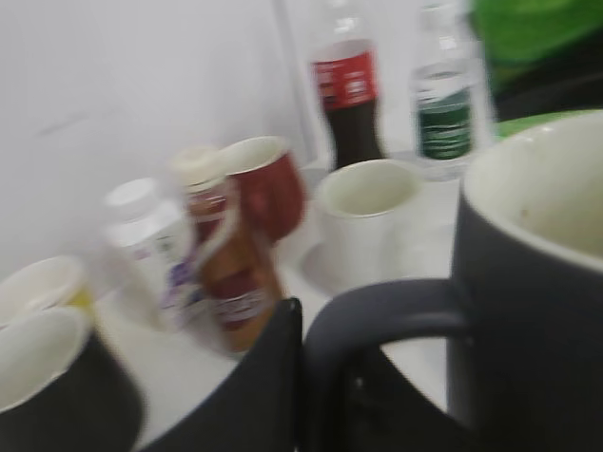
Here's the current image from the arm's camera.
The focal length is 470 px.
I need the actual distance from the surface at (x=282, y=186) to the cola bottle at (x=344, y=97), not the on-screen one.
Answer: roughly 10.4 cm
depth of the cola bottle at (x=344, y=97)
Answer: Somewhere near 43.2 cm.
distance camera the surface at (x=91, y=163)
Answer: Looks like 43.1 cm.
